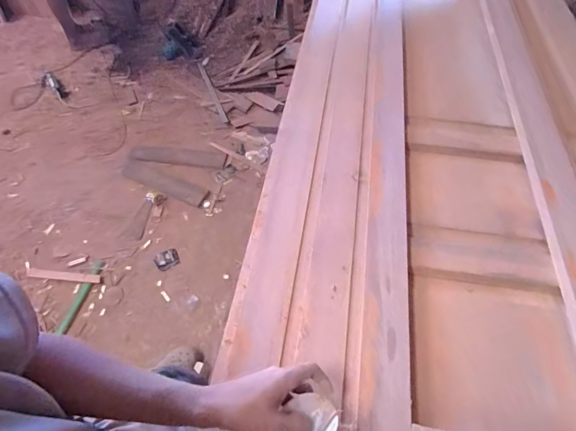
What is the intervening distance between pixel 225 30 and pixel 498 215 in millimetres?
2494

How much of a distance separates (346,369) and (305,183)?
335mm

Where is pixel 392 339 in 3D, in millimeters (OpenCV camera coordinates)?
(154, 182, 509)

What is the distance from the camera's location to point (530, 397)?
490mm

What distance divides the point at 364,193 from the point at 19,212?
2.056 metres

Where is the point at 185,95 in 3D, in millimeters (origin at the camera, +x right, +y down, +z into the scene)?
(-712, -839, 2421)

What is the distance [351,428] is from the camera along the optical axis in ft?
1.466

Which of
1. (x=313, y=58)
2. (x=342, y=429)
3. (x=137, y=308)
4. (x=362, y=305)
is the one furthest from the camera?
(x=137, y=308)

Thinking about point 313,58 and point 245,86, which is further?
point 245,86

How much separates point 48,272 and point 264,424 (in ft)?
5.637

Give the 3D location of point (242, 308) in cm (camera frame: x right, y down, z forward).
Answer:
(-7.0, 14.4, 53.6)

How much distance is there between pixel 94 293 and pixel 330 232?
55.27 inches

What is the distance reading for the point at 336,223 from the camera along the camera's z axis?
61.9 cm

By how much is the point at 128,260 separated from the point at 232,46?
5.841 feet

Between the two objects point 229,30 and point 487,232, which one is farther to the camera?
point 229,30

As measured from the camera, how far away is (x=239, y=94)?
2.264 meters

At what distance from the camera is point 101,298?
1.578m

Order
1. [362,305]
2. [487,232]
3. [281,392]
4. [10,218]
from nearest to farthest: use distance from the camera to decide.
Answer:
[281,392], [362,305], [487,232], [10,218]

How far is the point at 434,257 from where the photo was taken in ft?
2.028

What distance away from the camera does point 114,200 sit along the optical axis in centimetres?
188.2

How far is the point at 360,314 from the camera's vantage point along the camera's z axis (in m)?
0.531

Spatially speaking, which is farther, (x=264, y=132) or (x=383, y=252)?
(x=264, y=132)

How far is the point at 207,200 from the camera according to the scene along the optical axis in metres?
1.871
